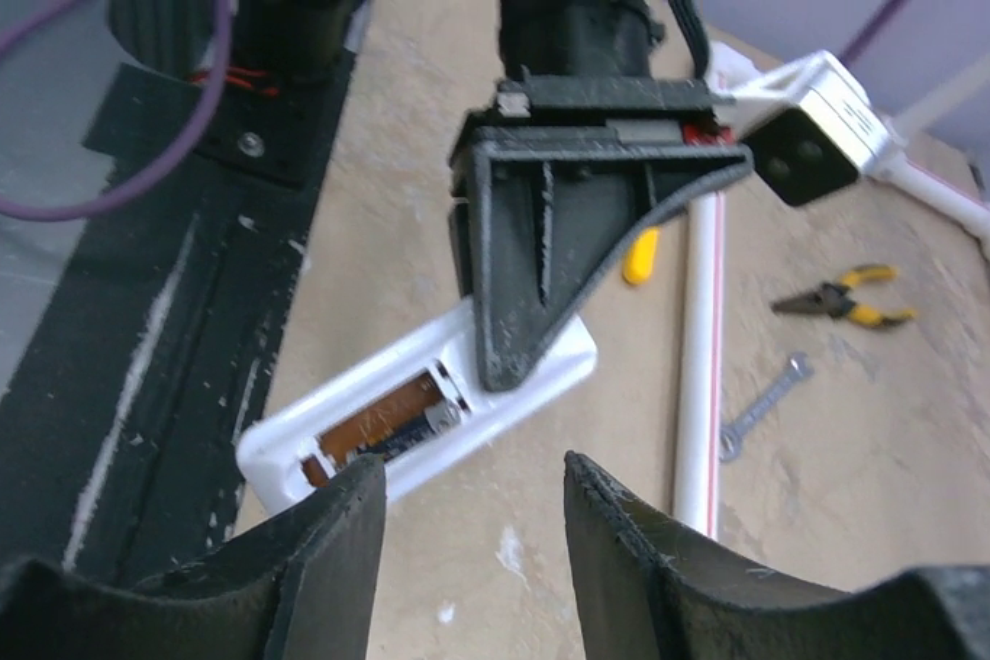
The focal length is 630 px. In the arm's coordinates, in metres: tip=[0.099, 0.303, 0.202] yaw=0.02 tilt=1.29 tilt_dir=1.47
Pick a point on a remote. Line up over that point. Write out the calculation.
Remote: at (422, 406)
Where the gripper would land: (333, 568)
Gap right in the picture ≈ 0.006 m
Gap up in the picture ≈ 0.040 m
Picture right, in the arm's axes = (cos(yaw), sin(yaw)) = (cos(0.02), sin(0.02)) = (1.000, 0.020)
Picture up, in the arm's axes = (-sin(yaw), cos(yaw)) = (-0.020, 1.000)
Move = gap right × picture right + gap up × picture up = 0.006 × (1.000, 0.020) + 0.040 × (-0.020, 1.000) = (0.005, 0.040) m
New position = tip + move = (0.099, 0.303) + (0.005, 0.040) = (0.104, 0.343) m
Length of the move = √(0.005² + 0.040²) = 0.040 m
Lined up already (within 0.02 m)? 0.040 ≥ 0.02, so no
